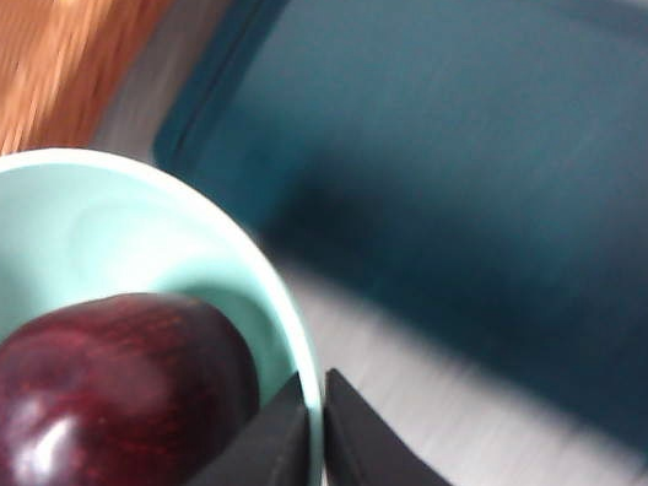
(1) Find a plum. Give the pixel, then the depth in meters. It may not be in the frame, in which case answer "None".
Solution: (113, 412), 0.11 m
